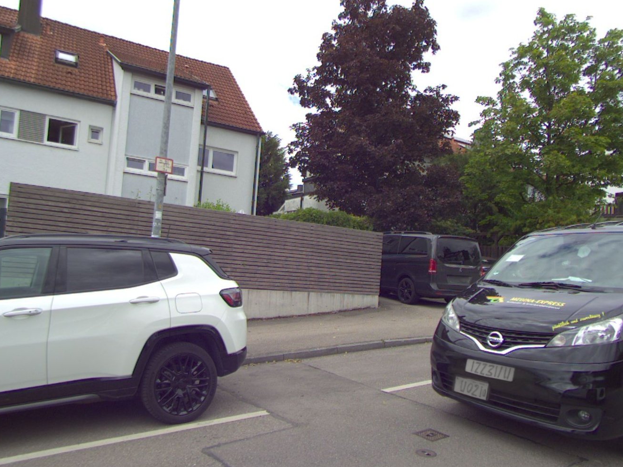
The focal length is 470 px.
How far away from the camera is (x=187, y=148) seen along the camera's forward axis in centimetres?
1625

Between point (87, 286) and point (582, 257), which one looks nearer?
point (87, 286)

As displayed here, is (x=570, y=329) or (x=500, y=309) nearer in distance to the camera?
(x=570, y=329)

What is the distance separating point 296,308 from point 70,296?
7.18 metres

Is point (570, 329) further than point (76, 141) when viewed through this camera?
No

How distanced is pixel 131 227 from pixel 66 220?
3.72ft

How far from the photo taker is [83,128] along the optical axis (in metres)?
15.6

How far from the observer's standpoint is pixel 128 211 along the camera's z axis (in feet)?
27.7

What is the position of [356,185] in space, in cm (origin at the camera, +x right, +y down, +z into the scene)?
(179, -185, 1914)

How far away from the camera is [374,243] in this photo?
12.0m

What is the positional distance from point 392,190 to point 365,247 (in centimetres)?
578

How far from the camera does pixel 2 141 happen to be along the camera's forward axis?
1434 centimetres

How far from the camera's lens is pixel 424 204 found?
691 inches

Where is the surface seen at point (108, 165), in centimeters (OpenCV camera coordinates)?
(-703, -226, 1565)

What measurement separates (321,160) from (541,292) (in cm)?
1435

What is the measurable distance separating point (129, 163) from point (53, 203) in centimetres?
983

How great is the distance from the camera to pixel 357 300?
1160 cm

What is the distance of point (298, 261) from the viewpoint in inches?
421

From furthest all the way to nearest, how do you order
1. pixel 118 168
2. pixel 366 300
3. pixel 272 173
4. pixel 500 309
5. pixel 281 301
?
pixel 272 173 > pixel 118 168 > pixel 366 300 > pixel 281 301 > pixel 500 309

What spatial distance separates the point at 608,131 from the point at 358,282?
12.1 m

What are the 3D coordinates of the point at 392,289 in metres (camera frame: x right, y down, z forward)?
(2.31, 1.56, 13.69)

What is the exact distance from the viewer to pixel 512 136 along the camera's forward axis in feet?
56.7

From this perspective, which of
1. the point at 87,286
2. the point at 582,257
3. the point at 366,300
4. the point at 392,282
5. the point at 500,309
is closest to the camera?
the point at 87,286
